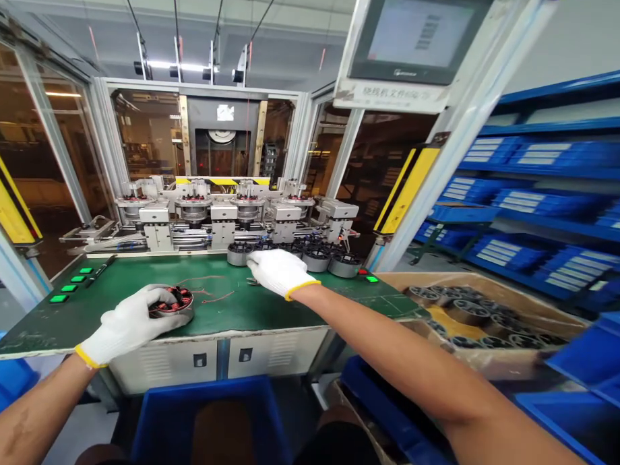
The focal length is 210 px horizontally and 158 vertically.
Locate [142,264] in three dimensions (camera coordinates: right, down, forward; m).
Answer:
(-0.437, 0.115, 0.457)

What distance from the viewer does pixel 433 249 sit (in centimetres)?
307.6

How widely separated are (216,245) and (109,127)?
0.91 m

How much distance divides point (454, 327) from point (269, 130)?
5.176 ft

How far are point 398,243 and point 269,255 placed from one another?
42.1 cm

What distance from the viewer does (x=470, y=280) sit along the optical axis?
32.11 inches

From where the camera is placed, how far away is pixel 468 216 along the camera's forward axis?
243.7cm

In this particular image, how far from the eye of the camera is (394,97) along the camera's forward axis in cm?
45.0

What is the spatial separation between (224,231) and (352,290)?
12.99 inches

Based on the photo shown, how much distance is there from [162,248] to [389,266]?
2.053ft

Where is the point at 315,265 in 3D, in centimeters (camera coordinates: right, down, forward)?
(0.9, 10.6, 54.5)

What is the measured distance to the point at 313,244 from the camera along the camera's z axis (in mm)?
614

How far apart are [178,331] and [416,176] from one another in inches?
24.24

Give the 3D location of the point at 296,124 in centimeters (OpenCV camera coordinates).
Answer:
(-6.5, -68.1, 104.9)

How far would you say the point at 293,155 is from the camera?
1131mm

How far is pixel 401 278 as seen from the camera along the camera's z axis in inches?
28.69

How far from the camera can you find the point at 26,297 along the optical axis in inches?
11.30

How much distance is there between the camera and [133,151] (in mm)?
4783
